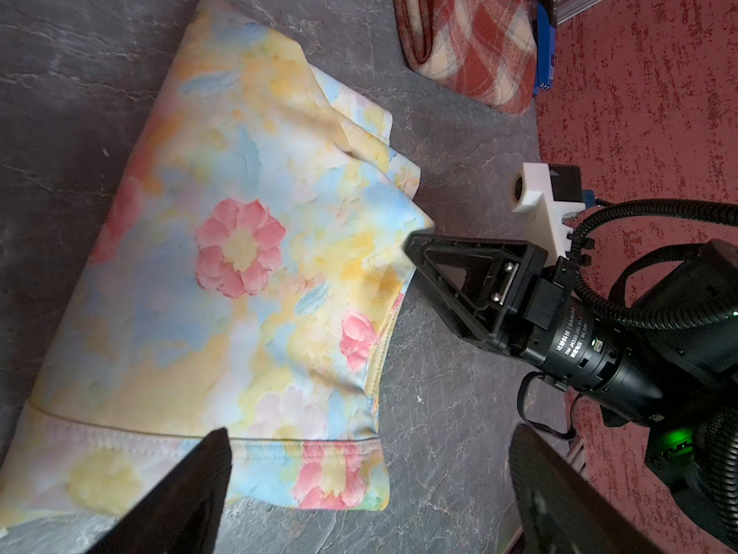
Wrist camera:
[request] Where does the cloth @ <230, 317> sit laterally compared with the fingertips?
[reply] 62 millimetres left
[request] Along the viewing direction, how far away is the cloth @ <230, 317>?
[reply] around 151 millimetres
